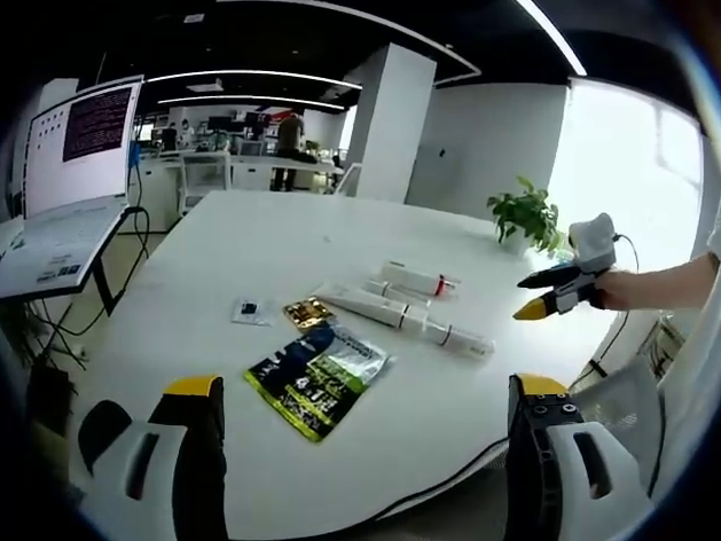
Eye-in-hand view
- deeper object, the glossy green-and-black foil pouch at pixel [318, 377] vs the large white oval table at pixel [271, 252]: The large white oval table
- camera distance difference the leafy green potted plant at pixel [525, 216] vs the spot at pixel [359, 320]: 49.9 cm
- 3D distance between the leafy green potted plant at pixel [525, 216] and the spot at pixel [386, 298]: 86.7 cm
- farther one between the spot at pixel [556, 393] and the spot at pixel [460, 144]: The spot at pixel [460, 144]
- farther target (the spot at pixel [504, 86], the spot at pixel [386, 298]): The spot at pixel [504, 86]
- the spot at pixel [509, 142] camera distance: 222.3 cm
